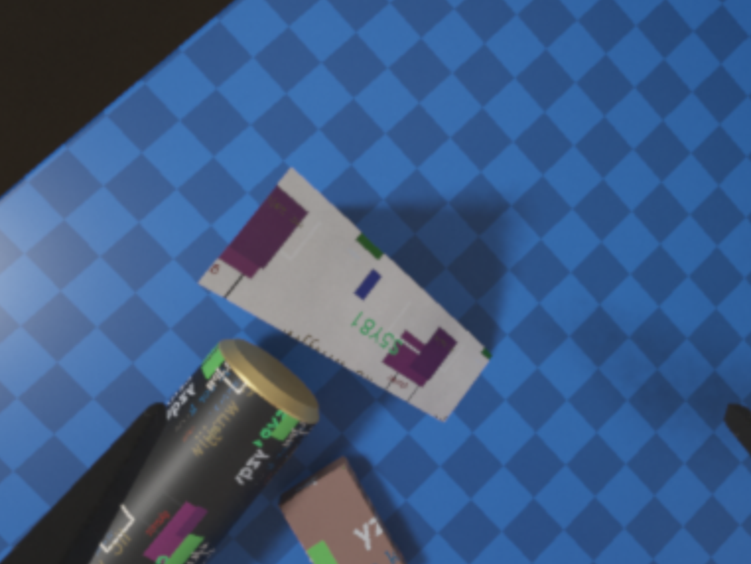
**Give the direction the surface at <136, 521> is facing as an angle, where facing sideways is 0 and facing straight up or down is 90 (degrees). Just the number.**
76

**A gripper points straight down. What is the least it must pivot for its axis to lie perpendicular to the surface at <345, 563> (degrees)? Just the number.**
0

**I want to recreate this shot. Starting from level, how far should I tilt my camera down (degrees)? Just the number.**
84

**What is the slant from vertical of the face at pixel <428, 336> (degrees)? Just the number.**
47

